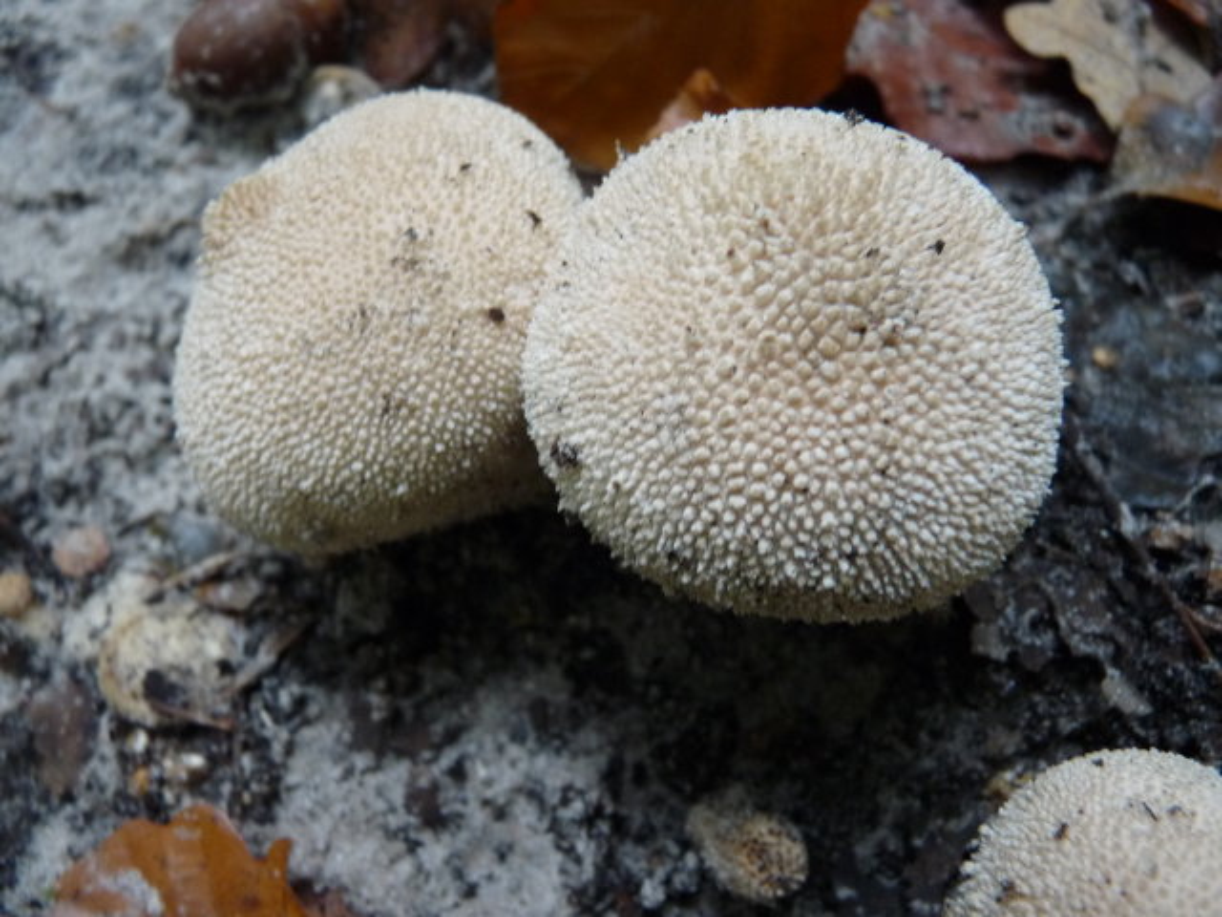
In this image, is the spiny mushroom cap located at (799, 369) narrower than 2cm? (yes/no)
no
